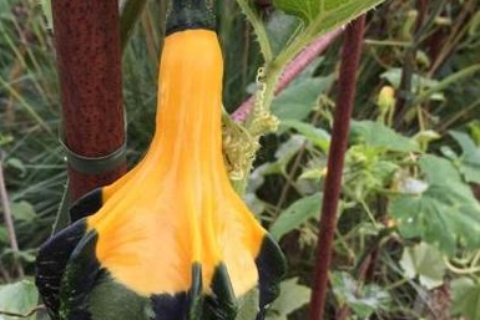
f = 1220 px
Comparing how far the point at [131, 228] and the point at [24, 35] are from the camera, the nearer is the point at [131, 228].
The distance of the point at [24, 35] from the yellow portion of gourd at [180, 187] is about 90.2 centimeters.
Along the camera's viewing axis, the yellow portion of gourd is 45.9 centimeters out.
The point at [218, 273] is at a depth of 45.1 centimeters.
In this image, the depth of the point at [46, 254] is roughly 46.3 centimeters.
